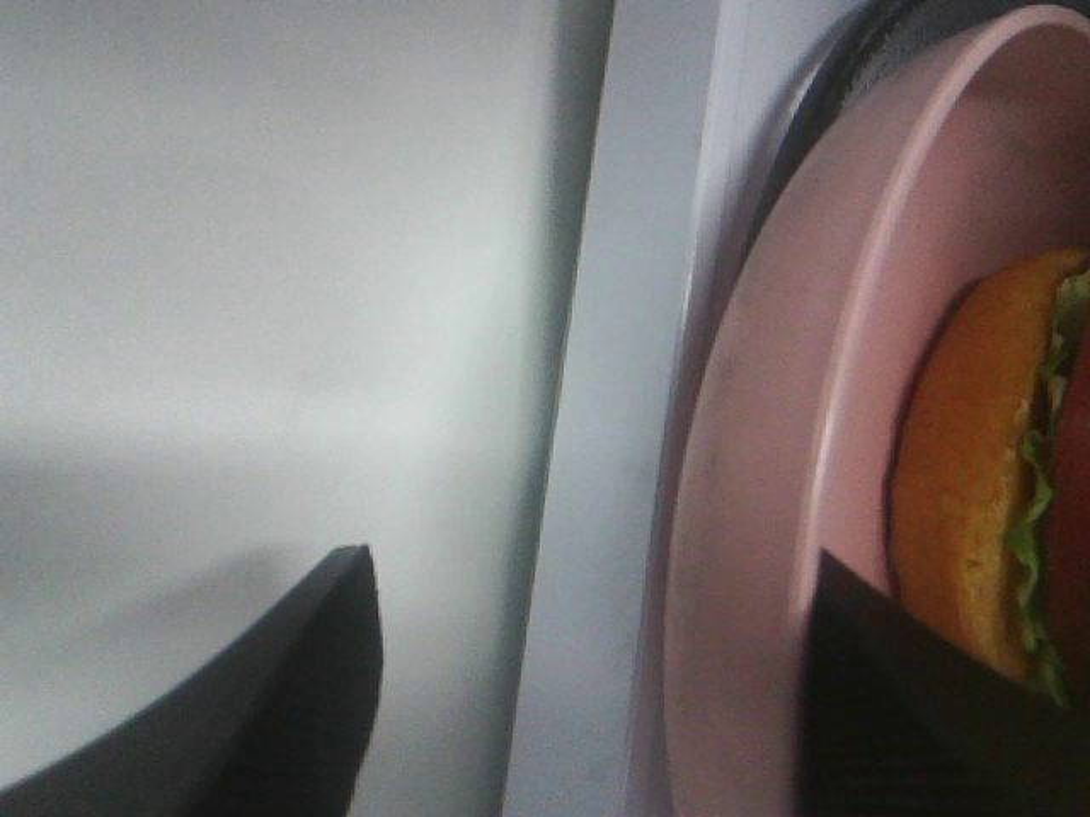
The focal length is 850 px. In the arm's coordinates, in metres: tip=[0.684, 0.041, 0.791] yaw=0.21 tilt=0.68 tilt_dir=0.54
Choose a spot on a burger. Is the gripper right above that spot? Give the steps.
Burger: at (990, 480)
Going straight down, the gripper lands at: (372, 508)
Gap right in the image ≈ 0.113 m
Gap up in the image ≈ 0.001 m
Image right, in the arm's axes = (cos(yaw), sin(yaw)) = (cos(0.21), sin(0.21)) = (0.978, 0.208)
Image up, in the arm's axes = (-sin(yaw), cos(yaw)) = (-0.208, 0.978)
Move = gap right × image right + gap up × image up = 0.113 × (0.978, 0.208) + 0.001 × (-0.208, 0.978) = (0.110, 0.024) m
Target = tip + move = (0.684, 0.041) + (0.110, 0.024) = (0.794, 0.065) m
Length of the move = √(0.110² + 0.024²) = 0.113 m
Lined up (within 0.02 m)? 0.113 ≥ 0.02, so no
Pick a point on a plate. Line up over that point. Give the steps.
Plate: at (951, 174)
Going straight down, the gripper lands at: (372, 508)
Gap right in the image ≈ 0.114 m
Gap up in the image ≈ 0.066 m
Image right, in the arm's axes = (cos(yaw), sin(yaw)) = (cos(0.21), sin(0.21)) = (0.978, 0.208)
Image up, in the arm's axes = (-sin(yaw), cos(yaw)) = (-0.208, 0.978)
Move = gap right × image right + gap up × image up = 0.114 × (0.978, 0.208) + 0.066 × (-0.208, 0.978) = (0.098, 0.088) m
Target = tip + move = (0.684, 0.041) + (0.098, 0.088) = (0.782, 0.129) m
Length of the move = √(0.098² + 0.088²) = 0.132 m
Lined up before moving (within 0.02 m)? 0.132 ≥ 0.02, so no
